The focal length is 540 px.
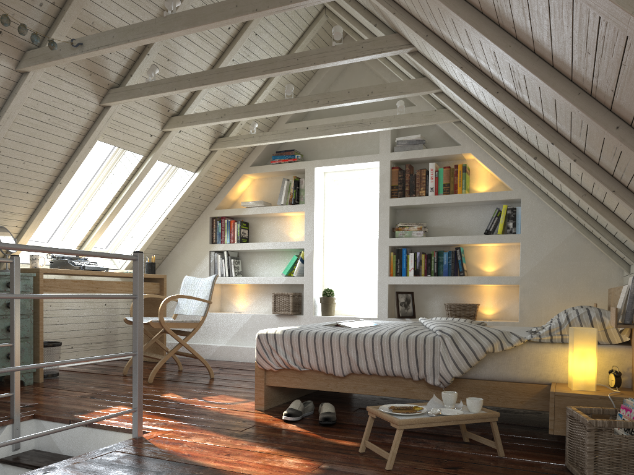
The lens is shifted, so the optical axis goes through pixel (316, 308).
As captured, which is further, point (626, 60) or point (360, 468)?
point (360, 468)

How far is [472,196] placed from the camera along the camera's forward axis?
14.0 feet

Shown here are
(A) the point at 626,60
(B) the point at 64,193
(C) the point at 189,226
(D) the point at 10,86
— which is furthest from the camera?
(C) the point at 189,226

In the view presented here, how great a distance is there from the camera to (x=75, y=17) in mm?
2985

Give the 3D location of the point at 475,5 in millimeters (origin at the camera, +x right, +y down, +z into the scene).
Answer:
(422, -808, 1454)

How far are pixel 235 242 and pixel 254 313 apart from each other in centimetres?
71

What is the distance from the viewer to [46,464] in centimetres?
260

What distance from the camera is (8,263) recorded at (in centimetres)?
410

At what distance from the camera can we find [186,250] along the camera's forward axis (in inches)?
214

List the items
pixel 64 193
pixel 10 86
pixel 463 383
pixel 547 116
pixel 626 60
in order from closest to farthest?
1. pixel 626 60
2. pixel 547 116
3. pixel 463 383
4. pixel 10 86
5. pixel 64 193

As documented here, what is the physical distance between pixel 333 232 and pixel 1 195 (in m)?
2.69

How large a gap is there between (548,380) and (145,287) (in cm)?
353

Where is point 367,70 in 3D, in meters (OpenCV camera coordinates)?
(0.45, -2.11, 4.83)

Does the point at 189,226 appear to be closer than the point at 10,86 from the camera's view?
No

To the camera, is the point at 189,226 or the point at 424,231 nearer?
the point at 424,231

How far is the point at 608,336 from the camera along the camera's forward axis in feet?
7.72

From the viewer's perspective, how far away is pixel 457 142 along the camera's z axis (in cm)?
442

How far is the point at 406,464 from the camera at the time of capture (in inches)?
81.7

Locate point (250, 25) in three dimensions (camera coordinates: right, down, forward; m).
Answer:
(-0.47, -2.00, 3.85)

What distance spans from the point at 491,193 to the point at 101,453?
3.35 m

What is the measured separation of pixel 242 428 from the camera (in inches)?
102

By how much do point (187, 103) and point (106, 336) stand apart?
2.28 m

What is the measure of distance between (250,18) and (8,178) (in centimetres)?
211
